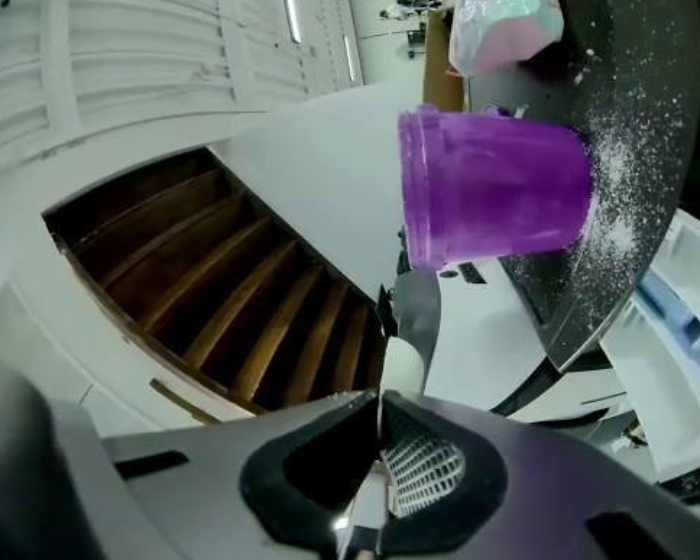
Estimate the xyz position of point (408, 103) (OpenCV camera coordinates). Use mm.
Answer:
(340, -1151, 1161)

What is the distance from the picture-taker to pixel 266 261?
58.80 inches

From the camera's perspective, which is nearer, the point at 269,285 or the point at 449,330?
the point at 449,330

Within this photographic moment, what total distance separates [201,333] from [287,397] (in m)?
0.560

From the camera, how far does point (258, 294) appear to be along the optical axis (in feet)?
4.173

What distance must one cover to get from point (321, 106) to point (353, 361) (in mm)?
1776

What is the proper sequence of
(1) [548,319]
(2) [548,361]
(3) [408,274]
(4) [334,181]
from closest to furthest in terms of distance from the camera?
(1) [548,319] → (2) [548,361] → (3) [408,274] → (4) [334,181]

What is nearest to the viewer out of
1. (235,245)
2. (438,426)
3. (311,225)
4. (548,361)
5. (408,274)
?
(438,426)

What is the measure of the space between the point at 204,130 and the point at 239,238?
845 millimetres

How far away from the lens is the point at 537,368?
1.129 feet

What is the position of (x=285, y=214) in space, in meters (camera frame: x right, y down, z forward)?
(-0.507, -0.504, 1.670)

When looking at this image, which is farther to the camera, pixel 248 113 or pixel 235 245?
pixel 248 113

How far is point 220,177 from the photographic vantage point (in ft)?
4.920

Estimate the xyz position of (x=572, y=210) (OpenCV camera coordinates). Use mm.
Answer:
(187, -63, 126)

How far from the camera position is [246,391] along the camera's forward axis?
3.124ft

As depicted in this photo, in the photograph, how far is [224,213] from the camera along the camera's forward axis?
1395 millimetres

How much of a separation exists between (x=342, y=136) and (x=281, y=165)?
0.485 meters

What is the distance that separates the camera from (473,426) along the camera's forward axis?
6.1 cm

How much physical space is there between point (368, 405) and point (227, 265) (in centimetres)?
137.2

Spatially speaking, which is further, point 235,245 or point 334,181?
point 334,181

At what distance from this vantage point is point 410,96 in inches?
44.80

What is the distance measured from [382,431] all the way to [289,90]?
3.747 metres

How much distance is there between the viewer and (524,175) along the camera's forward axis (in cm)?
12.8
